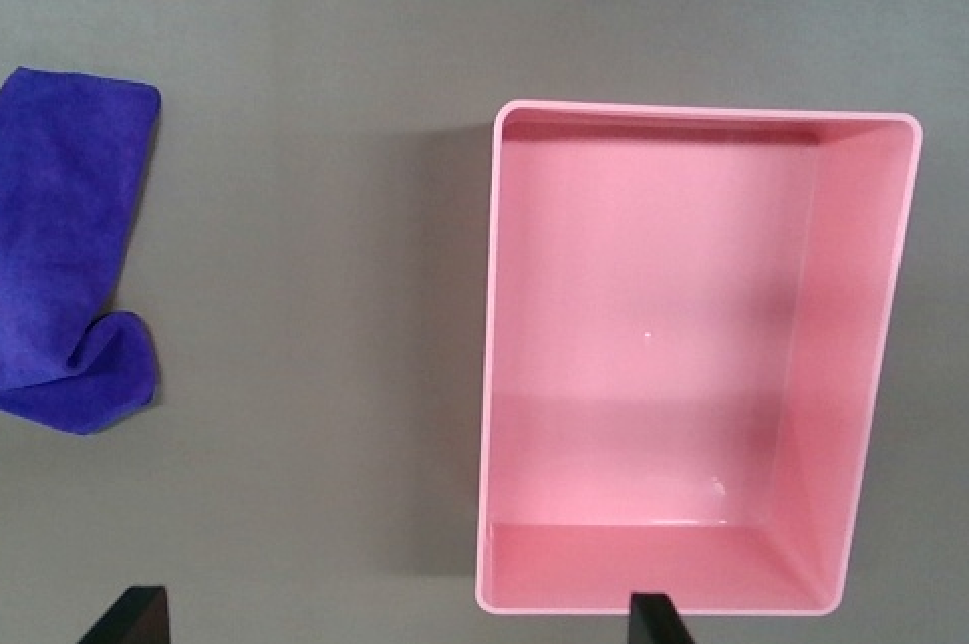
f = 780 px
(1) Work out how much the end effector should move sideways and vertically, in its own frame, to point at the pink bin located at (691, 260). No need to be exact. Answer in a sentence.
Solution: The in-plane displacement from the gripper axis to the pink bin located at (691, 260) amounts to 18 centimeters to the right and 6 centimeters up.
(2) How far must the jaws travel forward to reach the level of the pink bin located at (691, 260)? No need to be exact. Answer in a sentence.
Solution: Measured along the approach axis, the fingertips are short of the pink bin located at (691, 260) by 39 centimeters.
